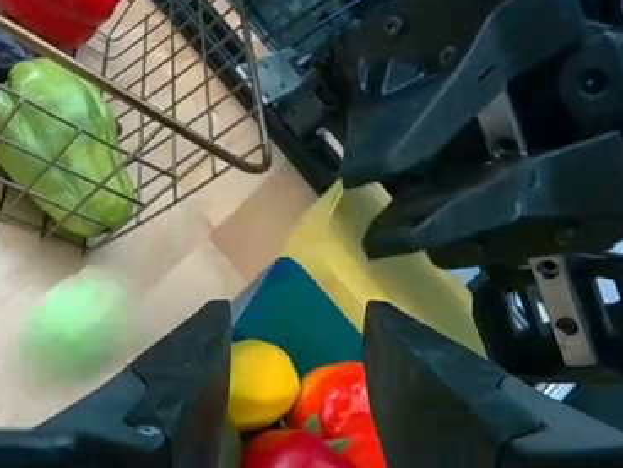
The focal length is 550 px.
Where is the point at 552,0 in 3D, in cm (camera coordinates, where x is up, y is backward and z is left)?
(5.8, -14.5, -6.0)

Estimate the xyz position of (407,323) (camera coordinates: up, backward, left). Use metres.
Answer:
(-0.016, -0.103, -0.017)

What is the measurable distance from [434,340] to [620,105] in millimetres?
108

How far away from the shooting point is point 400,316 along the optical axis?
0.348 feet

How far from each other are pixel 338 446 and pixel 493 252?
16.8cm

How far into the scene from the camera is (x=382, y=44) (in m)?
0.164

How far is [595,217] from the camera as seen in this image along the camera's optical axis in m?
0.158

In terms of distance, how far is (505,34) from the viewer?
14.6 cm

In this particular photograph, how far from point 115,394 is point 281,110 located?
52.6 cm

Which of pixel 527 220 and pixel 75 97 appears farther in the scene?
pixel 75 97

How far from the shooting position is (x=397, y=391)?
9.3cm

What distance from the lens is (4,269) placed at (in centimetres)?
25.7

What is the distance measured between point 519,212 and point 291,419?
20.6 cm

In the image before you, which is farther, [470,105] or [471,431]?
[470,105]

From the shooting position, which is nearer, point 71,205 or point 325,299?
point 71,205

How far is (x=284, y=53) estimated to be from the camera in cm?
62.5

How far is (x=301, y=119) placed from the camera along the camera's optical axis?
569 mm

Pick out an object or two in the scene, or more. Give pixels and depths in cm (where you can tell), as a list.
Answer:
- blurred green ball (75, 325): 27.2 cm
- green pepper (59, 141)
